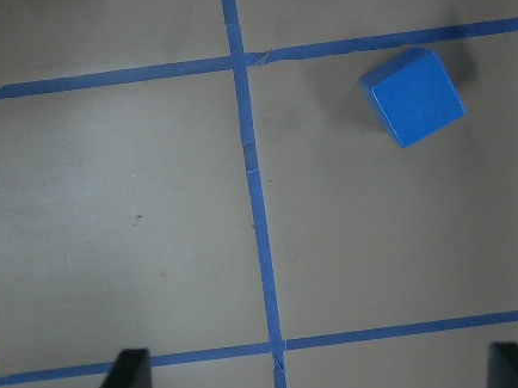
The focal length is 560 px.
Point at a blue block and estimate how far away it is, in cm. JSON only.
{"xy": [411, 92], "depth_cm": 36.5}
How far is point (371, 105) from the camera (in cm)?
41.8
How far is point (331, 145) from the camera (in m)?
0.425
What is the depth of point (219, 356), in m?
0.469
